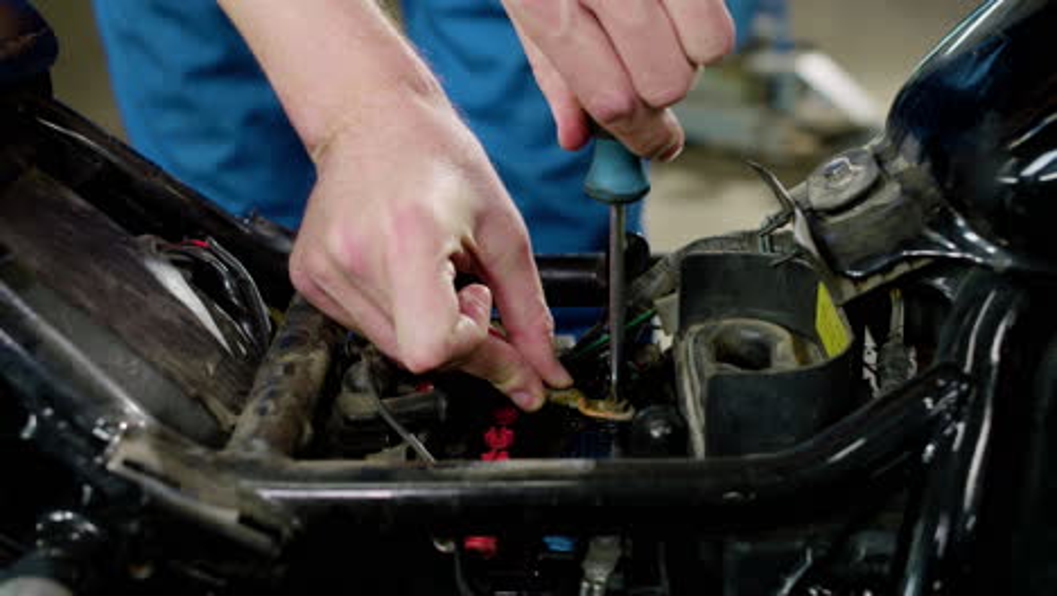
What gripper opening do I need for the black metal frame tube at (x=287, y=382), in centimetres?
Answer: about 3 centimeters
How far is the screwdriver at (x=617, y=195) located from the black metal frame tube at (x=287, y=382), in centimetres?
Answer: about 18 centimeters
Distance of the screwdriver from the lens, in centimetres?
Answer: about 74 centimeters
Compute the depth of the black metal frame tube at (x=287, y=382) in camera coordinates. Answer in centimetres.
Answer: about 73 centimeters
